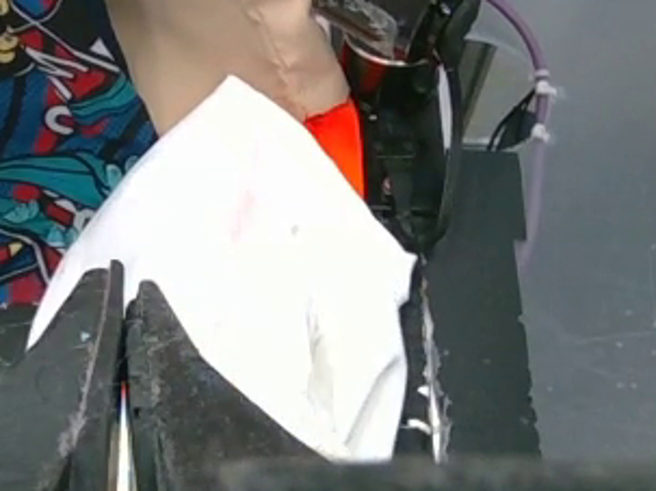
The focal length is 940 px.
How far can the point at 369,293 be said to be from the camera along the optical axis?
548 mm

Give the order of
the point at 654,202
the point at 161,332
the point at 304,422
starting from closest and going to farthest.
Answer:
the point at 161,332
the point at 304,422
the point at 654,202

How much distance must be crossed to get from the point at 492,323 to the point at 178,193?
196 millimetres

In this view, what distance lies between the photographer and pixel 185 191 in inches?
21.16

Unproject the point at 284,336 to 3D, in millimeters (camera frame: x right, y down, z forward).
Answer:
(-24, 46, 490)

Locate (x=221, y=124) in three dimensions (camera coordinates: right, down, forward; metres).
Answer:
(-0.063, -0.072, 0.550)

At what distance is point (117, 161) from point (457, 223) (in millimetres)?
212

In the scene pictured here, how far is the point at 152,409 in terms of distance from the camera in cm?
9.0

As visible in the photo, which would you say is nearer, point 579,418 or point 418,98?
point 579,418

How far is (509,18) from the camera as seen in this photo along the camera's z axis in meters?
0.676

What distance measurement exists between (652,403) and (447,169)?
0.172 m

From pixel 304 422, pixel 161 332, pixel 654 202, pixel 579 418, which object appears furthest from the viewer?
pixel 654 202

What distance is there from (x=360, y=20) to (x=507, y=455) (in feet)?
0.823

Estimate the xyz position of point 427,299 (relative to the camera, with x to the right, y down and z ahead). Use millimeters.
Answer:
(55, 31, 576)

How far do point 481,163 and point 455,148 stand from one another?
23 mm

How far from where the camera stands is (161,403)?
0.299 ft

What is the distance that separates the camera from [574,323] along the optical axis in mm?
579

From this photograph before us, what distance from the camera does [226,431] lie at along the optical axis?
0.282ft

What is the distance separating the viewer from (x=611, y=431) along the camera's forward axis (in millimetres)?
550

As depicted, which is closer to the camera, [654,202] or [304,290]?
[304,290]

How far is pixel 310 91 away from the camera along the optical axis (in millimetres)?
598

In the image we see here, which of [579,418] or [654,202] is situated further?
[654,202]

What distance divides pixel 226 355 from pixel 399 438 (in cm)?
11.0
